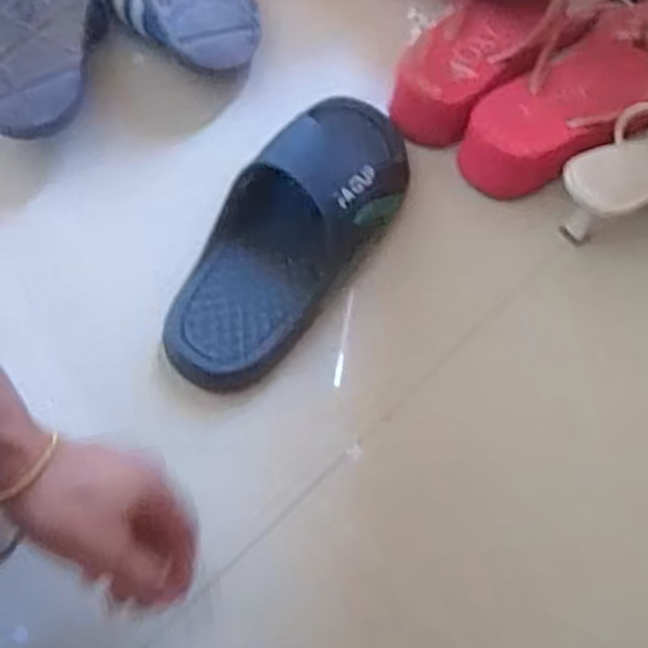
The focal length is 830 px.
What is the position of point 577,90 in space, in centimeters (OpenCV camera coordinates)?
(19.3, -18.1, 65.6)

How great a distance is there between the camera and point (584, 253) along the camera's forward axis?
64.1 cm

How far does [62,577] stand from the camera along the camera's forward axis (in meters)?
0.521

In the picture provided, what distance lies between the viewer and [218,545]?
0.541 metres

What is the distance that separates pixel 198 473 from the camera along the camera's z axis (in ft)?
1.870

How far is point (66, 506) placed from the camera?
0.370 m

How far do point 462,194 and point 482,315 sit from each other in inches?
3.83

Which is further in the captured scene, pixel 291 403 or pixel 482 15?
pixel 482 15

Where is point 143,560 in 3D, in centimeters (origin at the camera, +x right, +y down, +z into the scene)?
(-8.8, 11.4, 39.9)

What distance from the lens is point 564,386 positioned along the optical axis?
614 mm

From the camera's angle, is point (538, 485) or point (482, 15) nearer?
point (538, 485)

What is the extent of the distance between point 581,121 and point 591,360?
17.9 centimetres

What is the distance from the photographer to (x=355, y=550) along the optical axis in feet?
1.895

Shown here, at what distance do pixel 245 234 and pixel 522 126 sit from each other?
0.738 ft

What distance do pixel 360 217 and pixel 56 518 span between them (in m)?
0.310

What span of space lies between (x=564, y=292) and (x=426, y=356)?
0.375 feet

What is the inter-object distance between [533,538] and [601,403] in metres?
0.106

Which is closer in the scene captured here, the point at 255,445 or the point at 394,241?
the point at 255,445

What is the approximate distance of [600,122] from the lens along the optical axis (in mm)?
636

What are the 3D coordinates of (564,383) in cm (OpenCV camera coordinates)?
(16.8, 4.1, 61.5)

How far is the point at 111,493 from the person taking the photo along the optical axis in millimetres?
388
